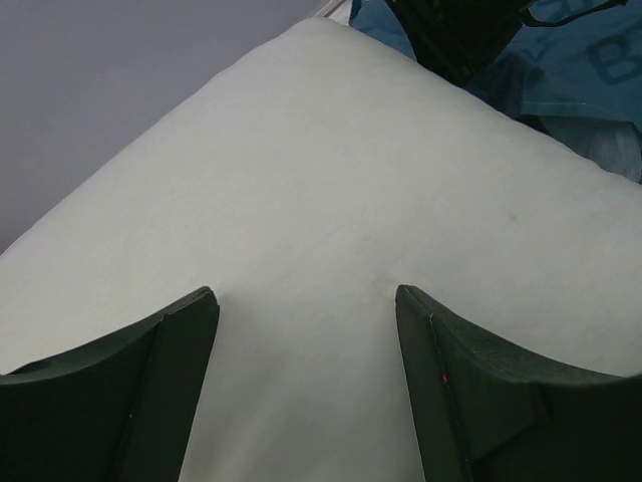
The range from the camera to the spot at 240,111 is 22.1 centimetres.
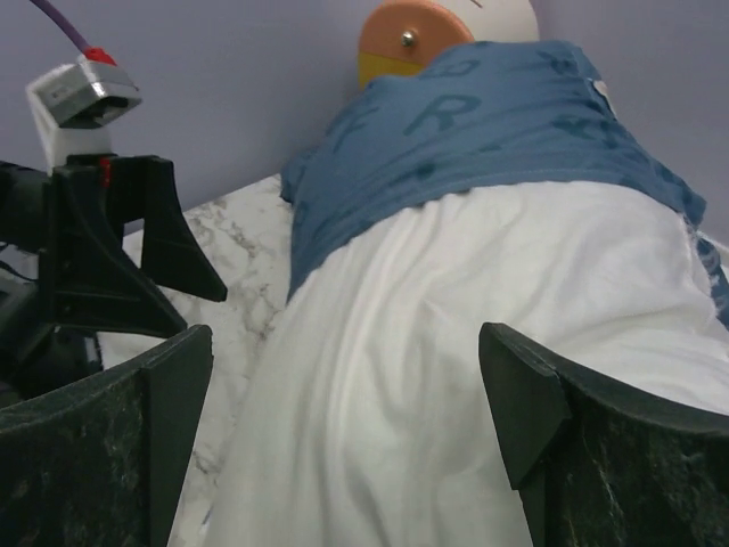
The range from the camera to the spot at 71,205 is 26.0 centimetres.
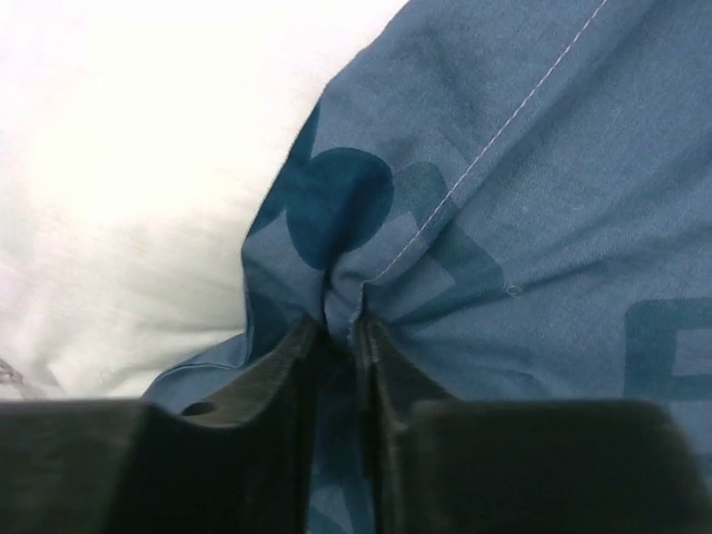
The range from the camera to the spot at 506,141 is 13.4 centimetres.
